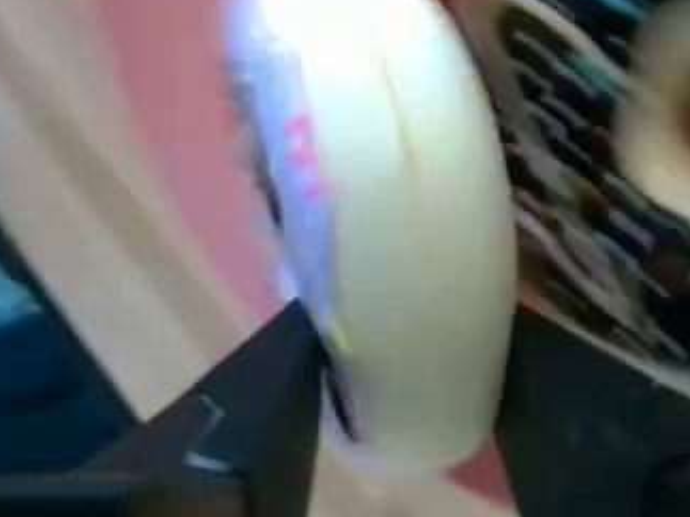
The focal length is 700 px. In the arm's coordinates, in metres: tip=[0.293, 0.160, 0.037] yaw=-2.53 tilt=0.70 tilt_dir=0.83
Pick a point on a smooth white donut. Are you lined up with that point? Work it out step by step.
Smooth white donut: at (385, 295)
Going straight down, the gripper lands at: (412, 334)
Offset right in the image ~ 0.007 m, ignoring height (the point only appears left of the landing spot because of the viewpoint)
Offset up in the image ~ 0.021 m
Image right, in the arm's axes = (cos(yaw), sin(yaw)) = (cos(-2.53), sin(-2.53)) = (-0.819, -0.574)
Image up, in the arm's axes = (-sin(yaw), cos(yaw)) = (0.574, -0.819)
Move = offset right * image right + offset up * image up = 0.007 * (-0.819, -0.574) + 0.021 * (0.574, -0.819) = (0.006, -0.021) m
New position = tip + move = (0.293, 0.160) + (0.006, -0.021) = (0.299, 0.139) m
Length of the move = sqrt(0.006**2 + (-0.021)**2) = 0.022 m
Lined up (within 0.02 m)? 0.022 >= 0.02, so no
